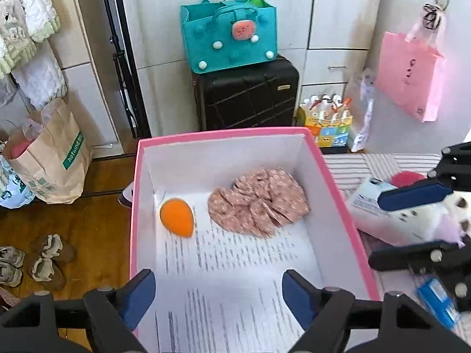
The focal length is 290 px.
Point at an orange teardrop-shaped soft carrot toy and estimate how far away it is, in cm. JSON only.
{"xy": [177, 217], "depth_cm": 34.9}
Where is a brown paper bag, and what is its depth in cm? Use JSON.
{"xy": [59, 159], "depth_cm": 91.8}
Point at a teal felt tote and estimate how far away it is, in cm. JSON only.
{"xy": [228, 35], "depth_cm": 75.3}
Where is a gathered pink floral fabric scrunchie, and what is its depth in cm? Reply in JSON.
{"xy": [259, 201], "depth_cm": 35.8}
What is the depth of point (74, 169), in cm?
99.3
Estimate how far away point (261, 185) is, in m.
0.364
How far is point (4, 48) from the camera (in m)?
0.535
